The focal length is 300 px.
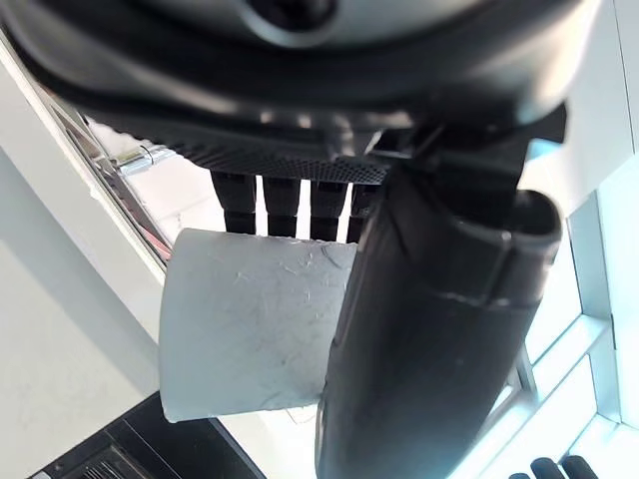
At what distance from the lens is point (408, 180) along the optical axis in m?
0.053

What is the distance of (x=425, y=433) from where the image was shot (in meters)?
0.064

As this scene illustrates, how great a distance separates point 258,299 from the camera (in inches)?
3.97

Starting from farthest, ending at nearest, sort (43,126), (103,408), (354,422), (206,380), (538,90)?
(103,408) > (43,126) > (206,380) > (354,422) > (538,90)

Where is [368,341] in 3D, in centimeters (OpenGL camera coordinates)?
(0.7, -1.8, -6.2)

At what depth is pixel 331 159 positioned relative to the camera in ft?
0.200

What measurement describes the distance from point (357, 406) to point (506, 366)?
32mm

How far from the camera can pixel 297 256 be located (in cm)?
10.9

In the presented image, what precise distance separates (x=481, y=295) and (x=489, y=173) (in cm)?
2.1

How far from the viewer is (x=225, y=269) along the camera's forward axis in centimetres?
10.2

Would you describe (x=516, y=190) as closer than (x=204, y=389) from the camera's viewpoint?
Yes

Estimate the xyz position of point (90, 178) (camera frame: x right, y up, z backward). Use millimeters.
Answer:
(-233, 71, -290)

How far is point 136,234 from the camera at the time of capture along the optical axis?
0.316 meters

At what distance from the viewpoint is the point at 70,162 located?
0.283 m

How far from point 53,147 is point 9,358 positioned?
0.737 ft

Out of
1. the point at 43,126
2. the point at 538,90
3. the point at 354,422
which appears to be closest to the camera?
the point at 538,90

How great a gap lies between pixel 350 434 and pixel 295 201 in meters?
0.088

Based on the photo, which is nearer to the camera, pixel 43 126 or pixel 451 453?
pixel 451 453

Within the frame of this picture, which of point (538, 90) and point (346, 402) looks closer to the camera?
point (538, 90)

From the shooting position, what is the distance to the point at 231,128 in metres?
0.053

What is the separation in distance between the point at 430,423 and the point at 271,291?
6.1 cm

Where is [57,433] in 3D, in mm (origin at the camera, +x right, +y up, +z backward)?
(-307, -203, -331)

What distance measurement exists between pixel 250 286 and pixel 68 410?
390 millimetres
